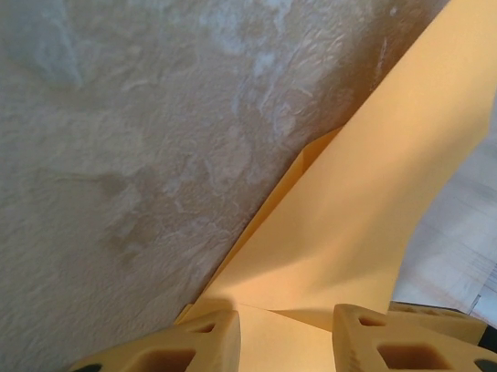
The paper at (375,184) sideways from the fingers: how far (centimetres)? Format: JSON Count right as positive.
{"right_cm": 2.9}

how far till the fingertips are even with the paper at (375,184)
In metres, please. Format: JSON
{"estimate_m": 0.032}

